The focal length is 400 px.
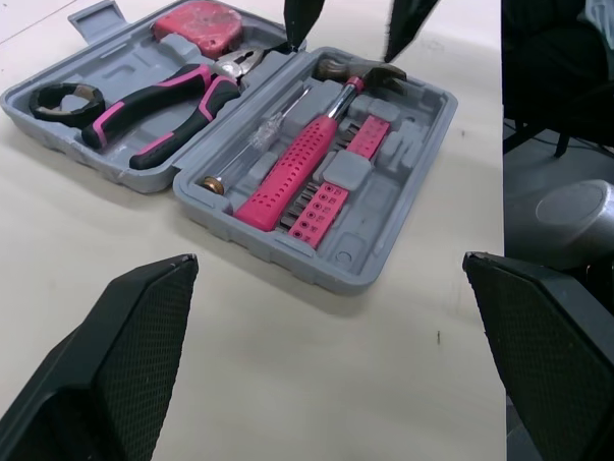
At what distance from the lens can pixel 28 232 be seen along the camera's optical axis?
0.684ft

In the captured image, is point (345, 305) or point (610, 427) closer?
point (610, 427)

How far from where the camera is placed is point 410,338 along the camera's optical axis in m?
0.197

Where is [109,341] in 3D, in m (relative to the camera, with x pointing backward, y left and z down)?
(-0.061, 0.030, 0.017)

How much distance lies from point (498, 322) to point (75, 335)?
82 mm

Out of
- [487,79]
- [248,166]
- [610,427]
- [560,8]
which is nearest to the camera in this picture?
[610,427]

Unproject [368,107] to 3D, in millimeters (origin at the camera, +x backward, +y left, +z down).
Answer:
(-285, -43, -87)

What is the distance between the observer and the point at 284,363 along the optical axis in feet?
0.595

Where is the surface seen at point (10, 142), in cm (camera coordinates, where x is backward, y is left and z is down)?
(-24.6, 18.4, -5.4)

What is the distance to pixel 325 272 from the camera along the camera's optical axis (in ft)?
0.621

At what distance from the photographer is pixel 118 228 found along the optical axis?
0.712ft

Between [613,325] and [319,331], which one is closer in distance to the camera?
[613,325]

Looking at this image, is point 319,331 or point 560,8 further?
point 560,8

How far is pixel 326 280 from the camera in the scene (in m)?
0.194

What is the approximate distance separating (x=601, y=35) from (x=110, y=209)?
1044 millimetres

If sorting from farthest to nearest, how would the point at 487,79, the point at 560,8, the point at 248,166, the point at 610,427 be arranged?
the point at 560,8, the point at 487,79, the point at 248,166, the point at 610,427

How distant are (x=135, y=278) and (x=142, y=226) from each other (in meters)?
0.155

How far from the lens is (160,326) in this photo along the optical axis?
7.8cm

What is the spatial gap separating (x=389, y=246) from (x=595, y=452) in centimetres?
14.4

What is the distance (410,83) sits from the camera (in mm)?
311

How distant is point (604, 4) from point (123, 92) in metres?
1.006

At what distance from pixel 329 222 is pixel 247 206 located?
4.4 centimetres

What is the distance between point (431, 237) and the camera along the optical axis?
9.46 inches
